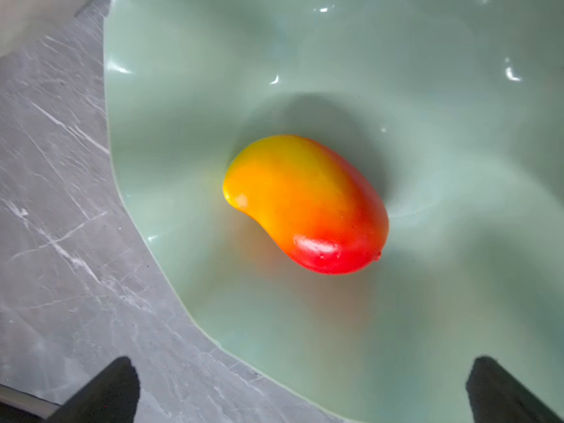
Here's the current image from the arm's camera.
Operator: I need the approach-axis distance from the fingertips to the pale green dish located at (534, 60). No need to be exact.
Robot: About 8 centimeters, forward only.
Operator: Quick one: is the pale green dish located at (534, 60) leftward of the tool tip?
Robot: No.
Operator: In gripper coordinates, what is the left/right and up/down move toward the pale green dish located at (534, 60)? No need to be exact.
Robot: Shift 10 centimeters right and 7 centimeters up.
